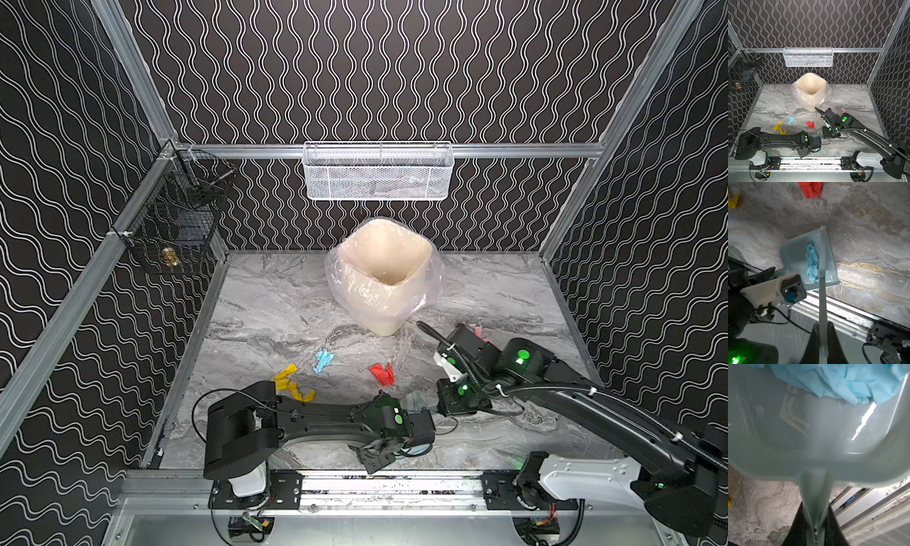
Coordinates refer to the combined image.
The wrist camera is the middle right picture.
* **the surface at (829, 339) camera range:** 7.3 cm
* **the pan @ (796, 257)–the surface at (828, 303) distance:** 14.4 cm
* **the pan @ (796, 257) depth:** 25.3 cm
